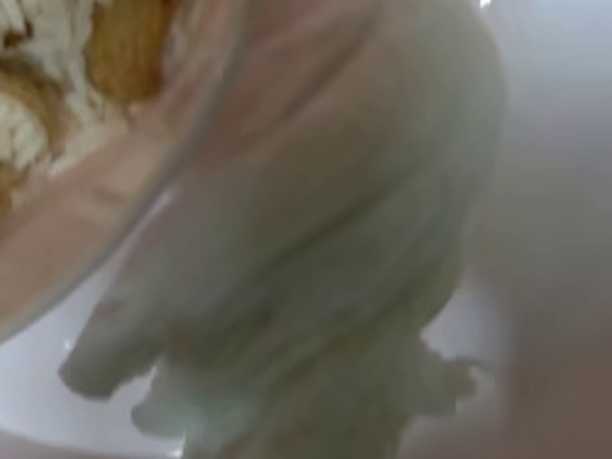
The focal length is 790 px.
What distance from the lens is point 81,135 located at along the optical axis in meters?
0.098

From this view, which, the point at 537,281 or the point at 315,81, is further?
the point at 537,281

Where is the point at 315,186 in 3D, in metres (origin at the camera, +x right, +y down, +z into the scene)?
(0.001, -0.004, 0.083)

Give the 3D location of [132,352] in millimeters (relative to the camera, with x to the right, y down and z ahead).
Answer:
(-20, 14, 88)

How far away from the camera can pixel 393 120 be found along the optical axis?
85 millimetres

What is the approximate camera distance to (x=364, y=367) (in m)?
0.086

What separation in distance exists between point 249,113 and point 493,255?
0.043m

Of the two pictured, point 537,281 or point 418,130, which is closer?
point 418,130

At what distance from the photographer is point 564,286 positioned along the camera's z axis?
108 millimetres

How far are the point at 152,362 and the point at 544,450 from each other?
5.5 cm

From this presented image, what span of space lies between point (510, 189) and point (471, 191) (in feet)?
0.073

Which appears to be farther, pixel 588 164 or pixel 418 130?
pixel 588 164

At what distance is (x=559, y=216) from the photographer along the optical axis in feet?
0.351

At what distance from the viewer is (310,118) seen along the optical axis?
8.4 cm

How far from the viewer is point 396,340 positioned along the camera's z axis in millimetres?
87

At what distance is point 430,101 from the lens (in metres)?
0.086

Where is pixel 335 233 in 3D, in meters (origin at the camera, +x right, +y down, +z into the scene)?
(0.003, 0.000, 0.084)

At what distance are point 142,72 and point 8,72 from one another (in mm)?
16

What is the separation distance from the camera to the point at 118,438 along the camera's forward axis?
0.125 meters

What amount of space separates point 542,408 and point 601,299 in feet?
0.056
